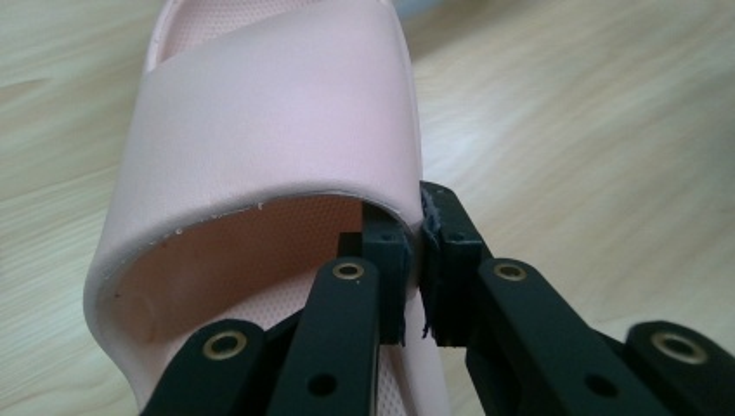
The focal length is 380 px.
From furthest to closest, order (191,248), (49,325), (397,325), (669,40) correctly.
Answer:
1. (669,40)
2. (49,325)
3. (191,248)
4. (397,325)

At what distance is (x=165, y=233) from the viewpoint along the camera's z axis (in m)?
0.078

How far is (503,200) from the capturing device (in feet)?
0.745

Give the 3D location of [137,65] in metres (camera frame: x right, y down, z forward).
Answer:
(-0.133, -0.083, 0.215)

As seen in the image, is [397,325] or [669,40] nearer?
[397,325]

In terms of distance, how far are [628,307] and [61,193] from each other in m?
0.317

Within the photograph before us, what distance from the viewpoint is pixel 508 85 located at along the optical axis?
25.2 cm

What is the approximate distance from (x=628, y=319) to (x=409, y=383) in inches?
6.91

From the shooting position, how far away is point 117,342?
3.91 inches

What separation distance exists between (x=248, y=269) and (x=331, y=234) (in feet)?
0.111

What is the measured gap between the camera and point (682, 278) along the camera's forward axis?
0.758 feet

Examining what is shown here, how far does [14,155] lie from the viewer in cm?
19.0

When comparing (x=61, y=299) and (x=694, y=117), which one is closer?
(x=61, y=299)

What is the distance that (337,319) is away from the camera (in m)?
0.061

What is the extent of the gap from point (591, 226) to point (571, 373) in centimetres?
21.3

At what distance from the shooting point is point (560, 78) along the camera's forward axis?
261 millimetres

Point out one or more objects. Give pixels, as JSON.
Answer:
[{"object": "strap", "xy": [276, 111]}]

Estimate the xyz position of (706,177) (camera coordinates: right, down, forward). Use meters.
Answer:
(0.232, -0.021, 0.256)
